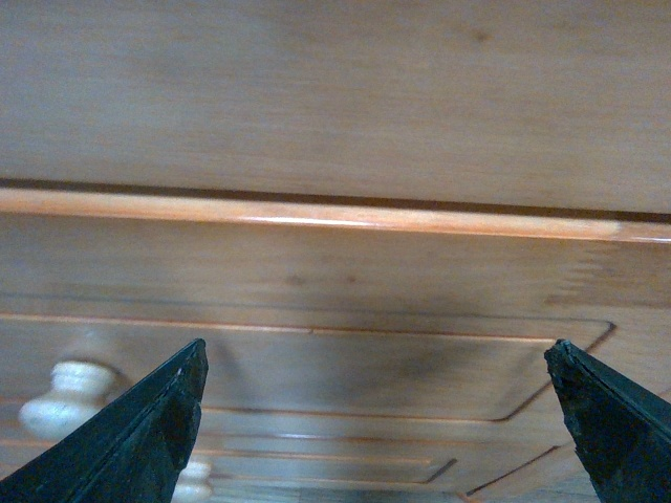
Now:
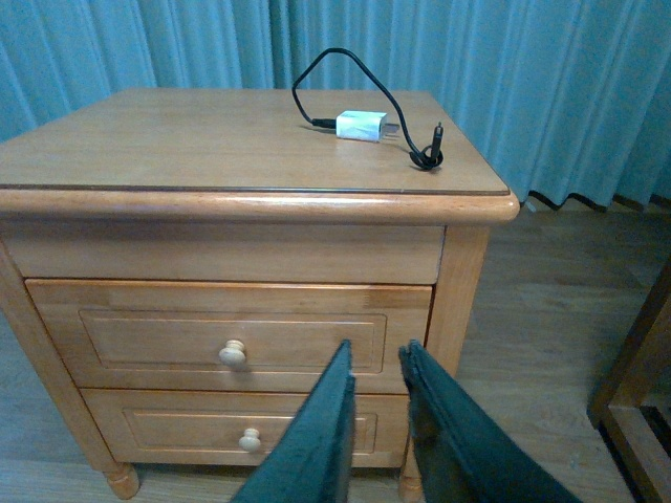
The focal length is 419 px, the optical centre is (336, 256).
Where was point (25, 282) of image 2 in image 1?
out of view
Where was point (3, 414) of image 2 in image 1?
out of view
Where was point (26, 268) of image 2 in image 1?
out of view
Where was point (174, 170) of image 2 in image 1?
out of view
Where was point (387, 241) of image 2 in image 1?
out of view
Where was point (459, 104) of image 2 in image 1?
out of view
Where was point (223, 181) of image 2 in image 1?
out of view
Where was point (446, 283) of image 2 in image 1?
out of view
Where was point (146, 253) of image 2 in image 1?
out of view
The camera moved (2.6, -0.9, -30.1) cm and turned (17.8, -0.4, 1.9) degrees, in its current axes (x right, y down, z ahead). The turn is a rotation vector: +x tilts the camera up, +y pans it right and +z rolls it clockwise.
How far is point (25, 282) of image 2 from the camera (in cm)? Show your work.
Same point in image 1: out of view, so can't triangulate
Depth: about 38.4 cm
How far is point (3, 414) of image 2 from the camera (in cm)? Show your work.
Same point in image 1: out of view, so can't triangulate
Depth: about 73.7 cm
